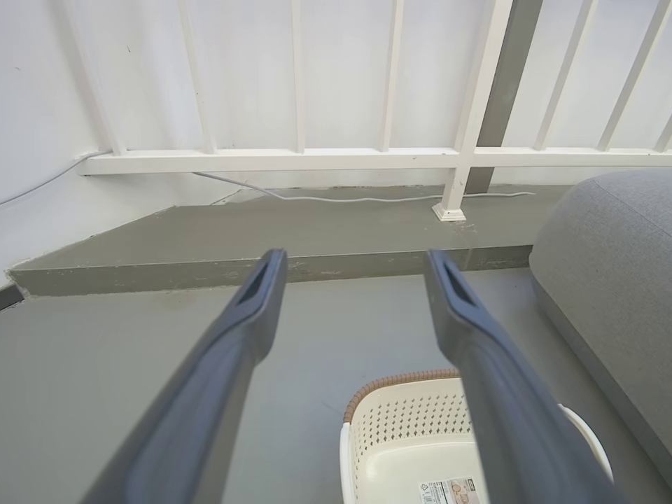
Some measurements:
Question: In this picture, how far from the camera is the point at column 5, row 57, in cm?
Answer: It's about 53.2 cm away.

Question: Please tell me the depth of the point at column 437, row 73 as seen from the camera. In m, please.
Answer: About 0.906 m from the camera.

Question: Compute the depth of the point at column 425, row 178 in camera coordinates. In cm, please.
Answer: The depth is 104.1 cm.

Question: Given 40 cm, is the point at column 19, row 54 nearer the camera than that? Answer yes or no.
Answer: no

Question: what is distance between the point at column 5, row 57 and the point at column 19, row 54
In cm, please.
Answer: Estimated: 2.1 cm.

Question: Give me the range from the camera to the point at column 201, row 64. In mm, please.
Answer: Its depth is about 650 mm.

